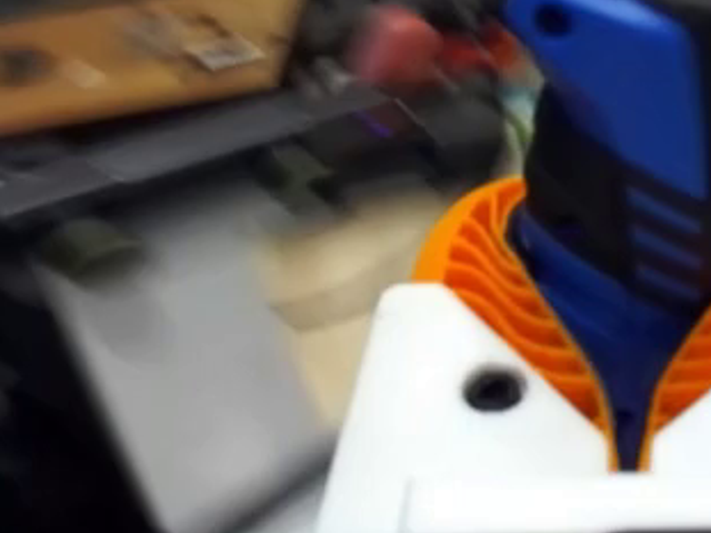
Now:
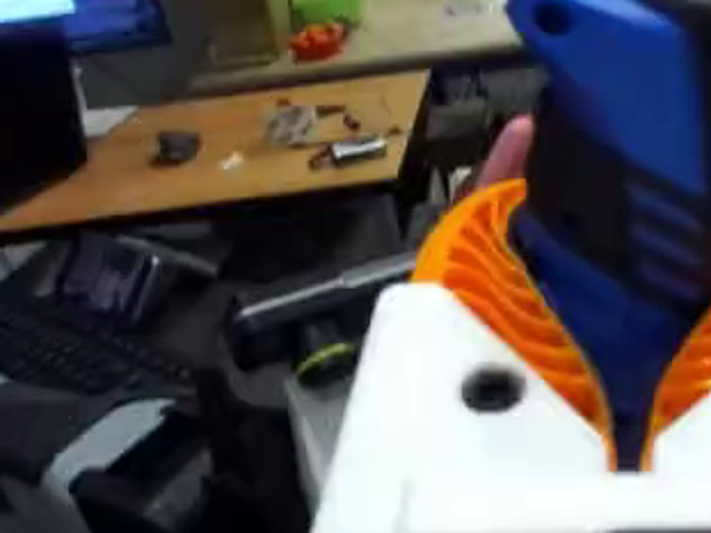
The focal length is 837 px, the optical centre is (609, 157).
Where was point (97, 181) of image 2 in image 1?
out of view
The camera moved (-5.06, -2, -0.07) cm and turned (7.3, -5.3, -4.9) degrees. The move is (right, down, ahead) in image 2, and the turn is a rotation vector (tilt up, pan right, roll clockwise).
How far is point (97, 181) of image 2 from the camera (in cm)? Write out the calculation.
In image 1: out of view, so can't triangulate
Estimated depth ≈ 127.4 cm
